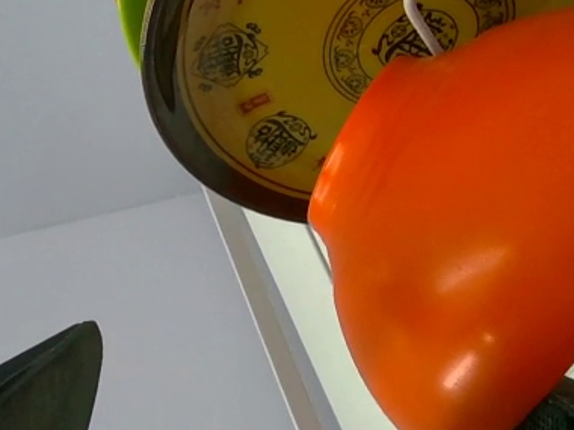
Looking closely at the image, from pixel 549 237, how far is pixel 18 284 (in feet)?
2.358

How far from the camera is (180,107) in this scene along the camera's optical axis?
164 mm

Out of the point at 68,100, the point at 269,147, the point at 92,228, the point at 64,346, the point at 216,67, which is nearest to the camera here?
the point at 64,346

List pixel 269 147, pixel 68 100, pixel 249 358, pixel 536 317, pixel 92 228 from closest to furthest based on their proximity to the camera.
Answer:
pixel 536 317
pixel 269 147
pixel 68 100
pixel 249 358
pixel 92 228

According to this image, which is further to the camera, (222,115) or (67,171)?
(67,171)

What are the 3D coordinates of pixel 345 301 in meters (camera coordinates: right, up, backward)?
(0.012, -0.018, -0.121)

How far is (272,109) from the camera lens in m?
0.172

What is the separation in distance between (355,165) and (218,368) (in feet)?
1.916

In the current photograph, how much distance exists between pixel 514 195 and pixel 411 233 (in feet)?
0.062

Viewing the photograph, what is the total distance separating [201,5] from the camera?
0.464 feet

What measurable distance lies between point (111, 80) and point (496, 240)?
0.588 meters

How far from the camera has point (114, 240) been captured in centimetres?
75.5

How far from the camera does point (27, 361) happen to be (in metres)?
0.115

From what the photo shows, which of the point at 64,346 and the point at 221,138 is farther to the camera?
the point at 221,138

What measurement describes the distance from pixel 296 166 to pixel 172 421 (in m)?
0.512

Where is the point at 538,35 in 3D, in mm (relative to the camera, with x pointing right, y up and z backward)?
(44, 31, -106)

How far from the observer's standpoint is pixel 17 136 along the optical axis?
2.065ft

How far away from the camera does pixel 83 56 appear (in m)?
0.587

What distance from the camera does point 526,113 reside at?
0.096 meters

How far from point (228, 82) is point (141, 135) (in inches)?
21.97

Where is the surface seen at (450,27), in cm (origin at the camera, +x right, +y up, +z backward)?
(4.1, 4.7, -15.3)

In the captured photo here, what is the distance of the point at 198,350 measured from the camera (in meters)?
0.676
